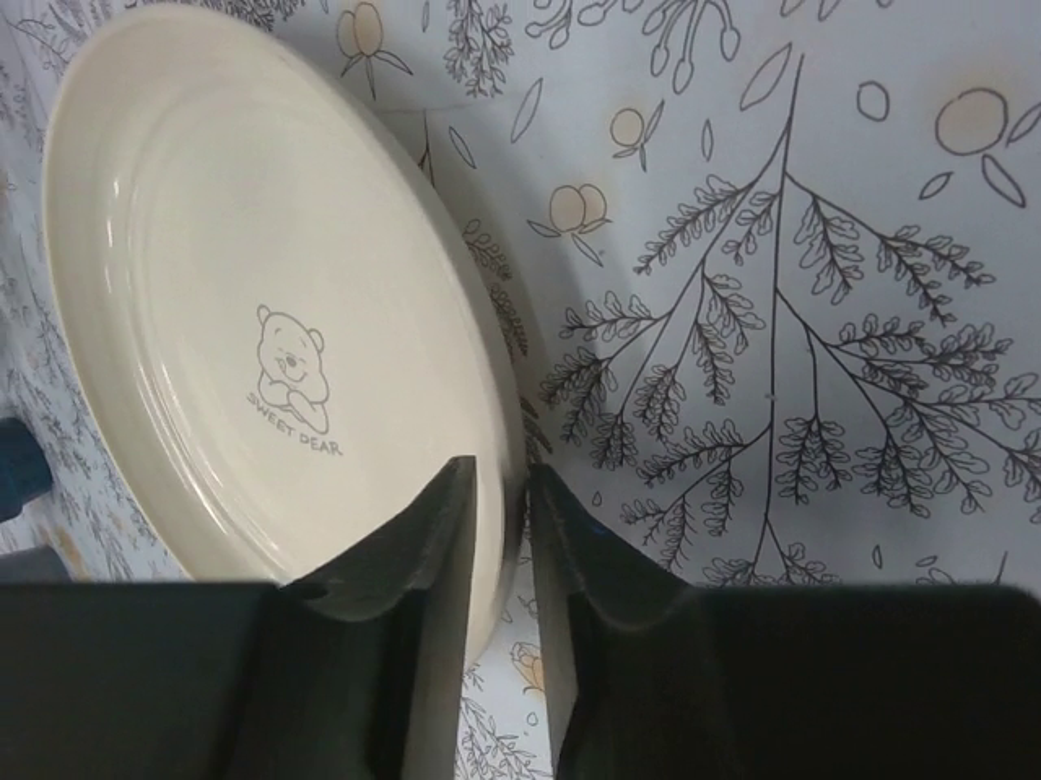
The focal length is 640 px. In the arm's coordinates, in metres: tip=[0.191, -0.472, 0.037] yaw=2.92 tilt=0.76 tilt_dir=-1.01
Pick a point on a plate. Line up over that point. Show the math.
Plate: at (287, 348)
Spot straight below the gripper: (535, 450)
Error right in the image ≈ -0.087 m
Error up in the image ≈ 0.013 m
Image right, in the arm's axes = (cos(yaw), sin(yaw)) = (cos(2.92), sin(2.92)) = (-0.976, 0.220)
Image up, in the arm's axes = (-sin(yaw), cos(yaw)) = (-0.220, -0.976)
Move = error right × image right + error up × image up = -0.087 × (-0.976, 0.220) + 0.013 × (-0.220, -0.976) = (0.082, -0.032) m
Goal = tip + move = (0.191, -0.472) + (0.082, -0.032) = (0.273, -0.504) m
Distance to move = √(0.082² + (-0.032)²) = 0.088 m
Lined up before the move (within 0.02 m)? 0.088 ≥ 0.02, so no
